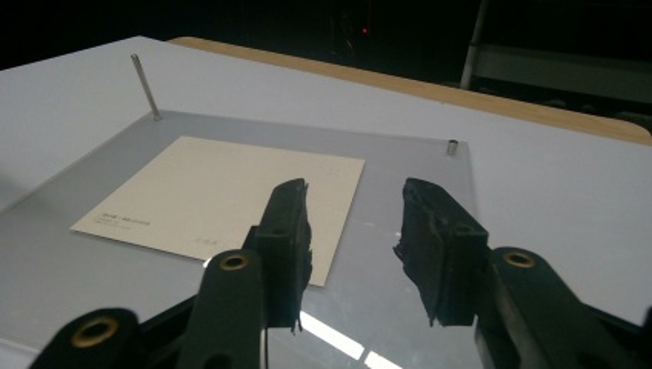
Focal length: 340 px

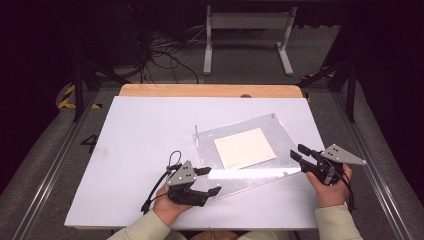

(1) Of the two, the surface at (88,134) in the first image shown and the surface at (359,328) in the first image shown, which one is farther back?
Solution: The surface at (88,134) in the first image shown.
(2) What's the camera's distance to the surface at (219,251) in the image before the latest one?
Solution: 21.5 centimeters.
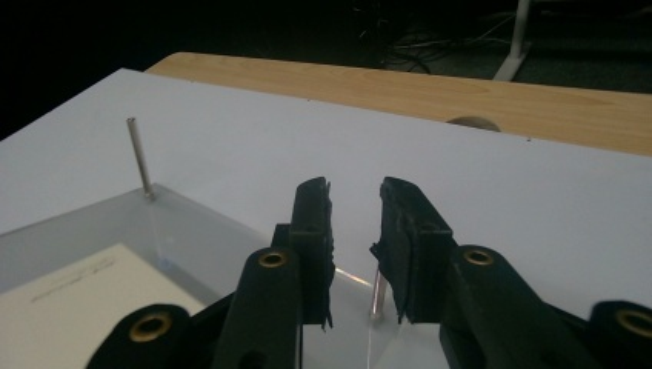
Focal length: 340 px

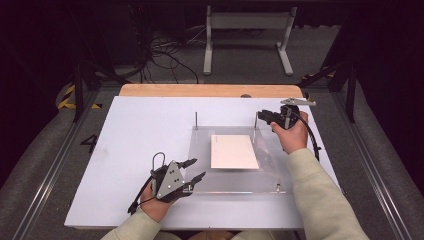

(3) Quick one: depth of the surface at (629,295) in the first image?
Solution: 18.4 centimeters.
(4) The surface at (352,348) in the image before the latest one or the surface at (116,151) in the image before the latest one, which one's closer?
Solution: The surface at (352,348) in the image before the latest one.
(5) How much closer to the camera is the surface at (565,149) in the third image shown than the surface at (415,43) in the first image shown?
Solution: 144.7 centimeters.
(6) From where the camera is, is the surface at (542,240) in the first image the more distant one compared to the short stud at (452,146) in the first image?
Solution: No.
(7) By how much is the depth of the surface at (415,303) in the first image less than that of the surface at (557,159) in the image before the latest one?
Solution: 3.6 centimeters.
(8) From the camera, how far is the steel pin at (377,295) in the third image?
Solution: 17.6 centimeters.
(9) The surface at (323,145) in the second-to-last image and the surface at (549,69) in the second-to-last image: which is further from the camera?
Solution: The surface at (549,69) in the second-to-last image.
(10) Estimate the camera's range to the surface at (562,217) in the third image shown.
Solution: 19.1 centimeters.
